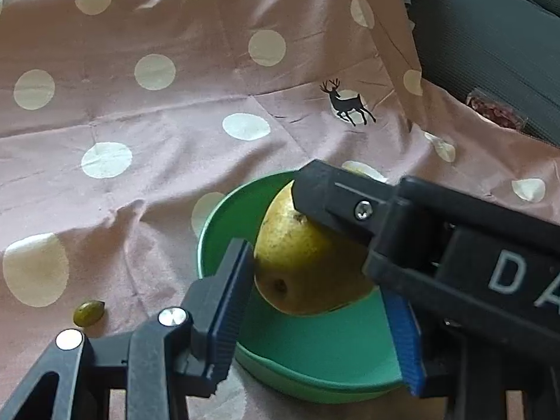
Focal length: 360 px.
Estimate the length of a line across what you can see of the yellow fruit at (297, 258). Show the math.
Real size ≈ 3.9 cm
Endpoints: (261, 226), (348, 304)
Size in pixels = √((348 − 261)² + (304 − 226)²) = 117 px
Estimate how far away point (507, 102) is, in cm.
63.4
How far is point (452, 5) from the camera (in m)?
0.760
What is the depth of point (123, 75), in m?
0.482
